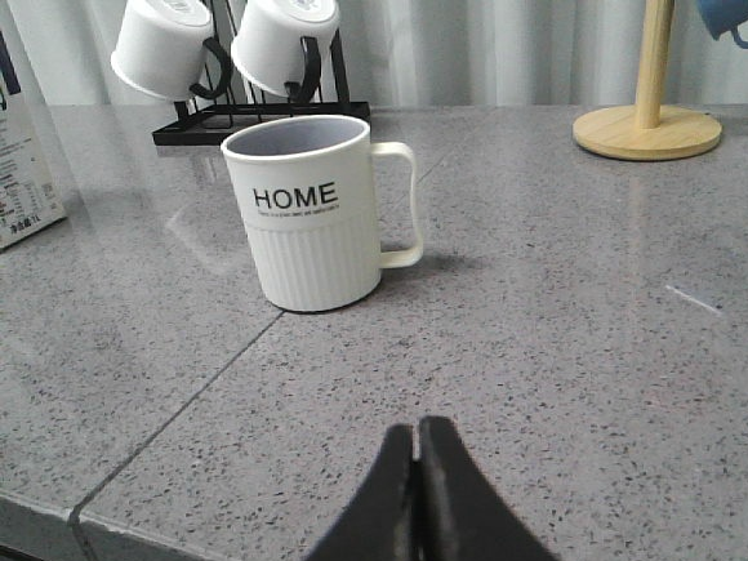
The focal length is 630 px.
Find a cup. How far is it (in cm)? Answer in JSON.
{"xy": [302, 168], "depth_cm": 32.4}
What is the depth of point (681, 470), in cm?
24.7
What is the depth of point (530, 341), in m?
0.33
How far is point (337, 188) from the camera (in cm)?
33.8
